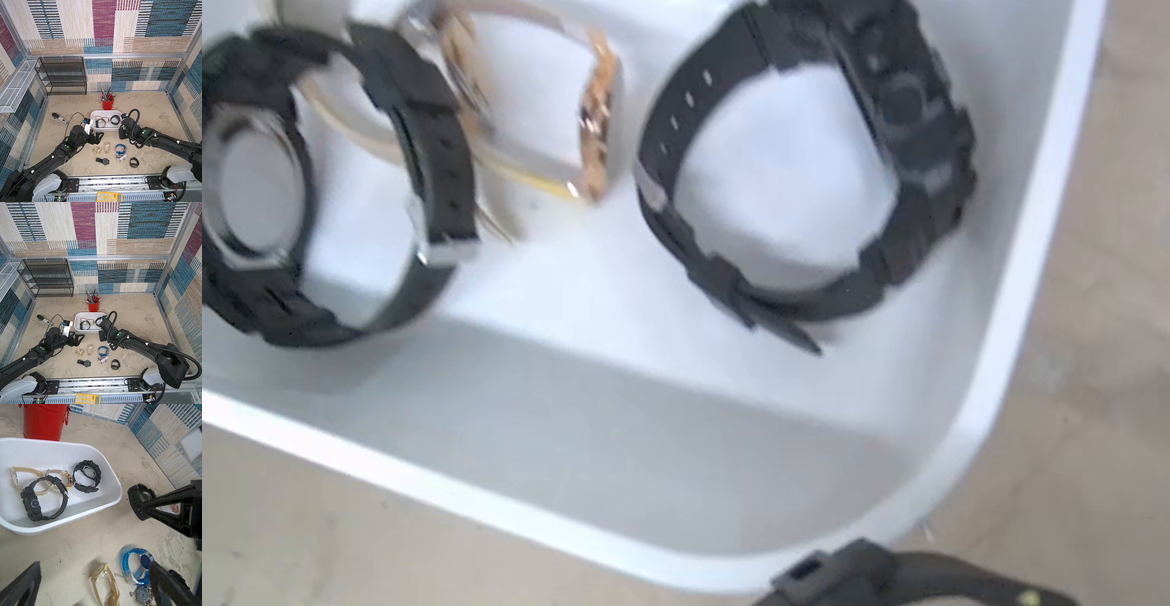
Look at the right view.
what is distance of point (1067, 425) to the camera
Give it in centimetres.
About 20.0 cm.
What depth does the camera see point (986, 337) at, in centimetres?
Close to 14.1 cm.
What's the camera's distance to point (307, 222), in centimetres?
About 24.4 cm from the camera.
